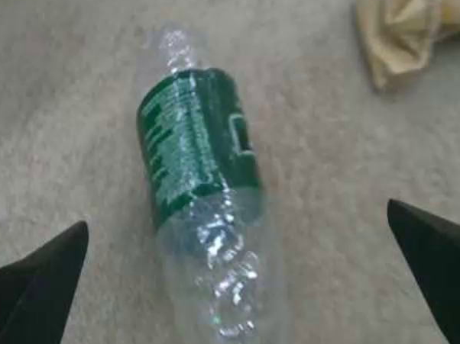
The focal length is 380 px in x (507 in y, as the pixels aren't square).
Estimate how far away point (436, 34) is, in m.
0.26
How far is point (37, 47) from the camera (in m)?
0.28
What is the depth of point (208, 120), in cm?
17.5
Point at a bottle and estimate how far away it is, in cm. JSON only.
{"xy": [218, 245], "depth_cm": 16.2}
